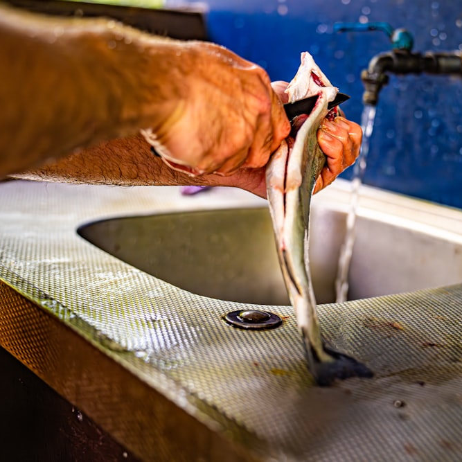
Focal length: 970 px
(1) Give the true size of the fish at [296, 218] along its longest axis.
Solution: approximately 0.293m
